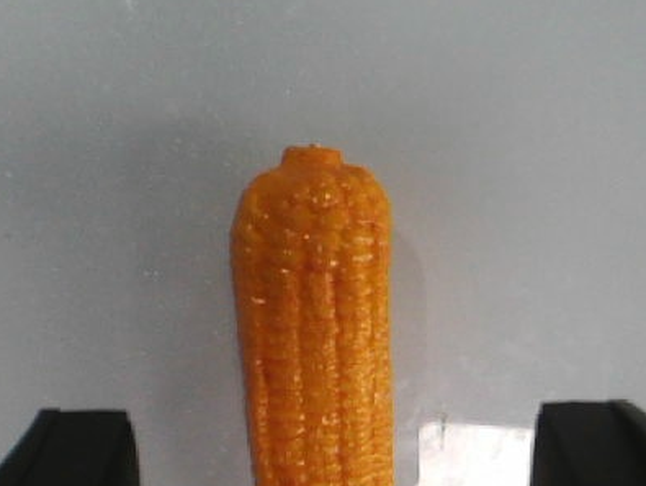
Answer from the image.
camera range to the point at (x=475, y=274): 0.26 m
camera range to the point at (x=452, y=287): 0.26 m
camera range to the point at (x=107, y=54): 0.26 m
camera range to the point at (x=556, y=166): 0.26 m
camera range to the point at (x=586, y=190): 0.25 m
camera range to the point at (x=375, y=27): 0.26 m
